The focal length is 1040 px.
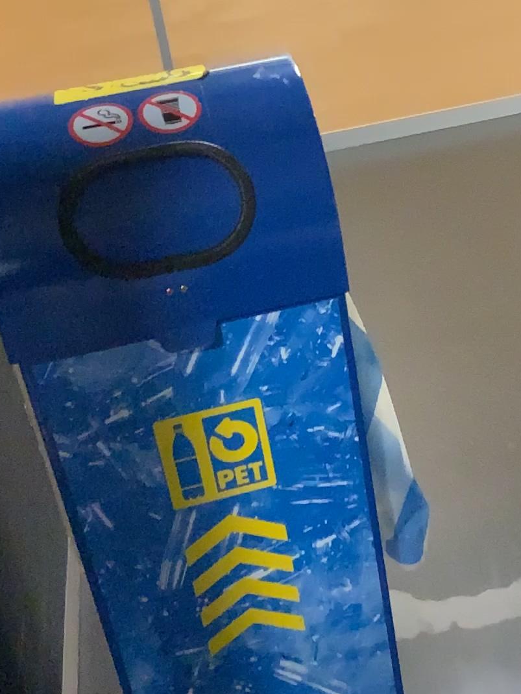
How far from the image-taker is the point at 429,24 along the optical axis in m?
4.02

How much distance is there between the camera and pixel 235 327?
1169mm

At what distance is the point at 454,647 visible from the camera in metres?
1.79

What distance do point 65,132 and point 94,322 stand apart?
0.21m

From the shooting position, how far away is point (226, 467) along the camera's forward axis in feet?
4.08

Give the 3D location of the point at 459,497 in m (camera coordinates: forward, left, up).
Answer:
(2.13, -0.41, -0.31)

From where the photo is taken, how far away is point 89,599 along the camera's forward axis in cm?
152

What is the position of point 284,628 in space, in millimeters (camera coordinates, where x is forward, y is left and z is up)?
(1384, -32, -371)

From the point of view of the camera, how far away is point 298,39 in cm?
398

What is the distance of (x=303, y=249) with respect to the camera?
1126 mm

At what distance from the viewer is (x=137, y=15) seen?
3844mm

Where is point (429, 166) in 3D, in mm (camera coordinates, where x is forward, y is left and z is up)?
(3855, -640, 683)

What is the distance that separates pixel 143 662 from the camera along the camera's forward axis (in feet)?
4.56

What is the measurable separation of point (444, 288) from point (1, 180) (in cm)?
203
